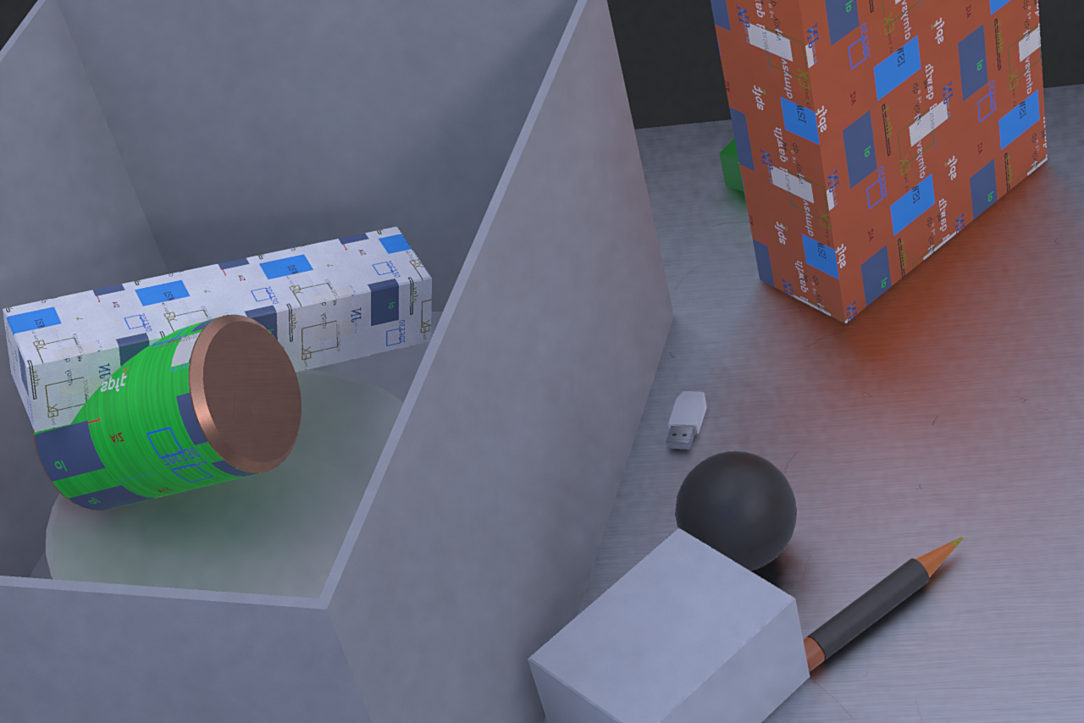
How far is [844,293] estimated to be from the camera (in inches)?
44.19

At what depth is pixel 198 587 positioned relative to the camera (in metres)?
1.009

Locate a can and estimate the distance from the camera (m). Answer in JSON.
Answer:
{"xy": [179, 418], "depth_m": 0.963}

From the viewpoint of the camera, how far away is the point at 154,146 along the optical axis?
1175mm

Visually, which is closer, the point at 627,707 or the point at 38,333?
the point at 627,707

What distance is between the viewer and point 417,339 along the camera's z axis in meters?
1.056

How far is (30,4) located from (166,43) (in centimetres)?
62.6

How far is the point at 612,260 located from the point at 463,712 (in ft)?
0.886

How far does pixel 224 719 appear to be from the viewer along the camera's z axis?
815 millimetres

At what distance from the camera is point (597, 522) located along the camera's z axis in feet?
3.435

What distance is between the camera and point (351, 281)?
40.59 inches

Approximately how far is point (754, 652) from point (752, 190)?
295 millimetres

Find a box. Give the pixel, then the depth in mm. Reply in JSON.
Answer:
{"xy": [272, 290], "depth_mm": 1022}

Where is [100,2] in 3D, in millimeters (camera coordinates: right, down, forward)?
(-228, -185, 1114)

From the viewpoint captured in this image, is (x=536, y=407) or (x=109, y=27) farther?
(x=109, y=27)

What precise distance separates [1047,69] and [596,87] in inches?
28.28

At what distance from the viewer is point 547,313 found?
38.03 inches

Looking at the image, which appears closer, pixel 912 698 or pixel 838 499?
pixel 912 698

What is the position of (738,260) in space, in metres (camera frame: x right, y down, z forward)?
(0.109, -0.056, 1.191)
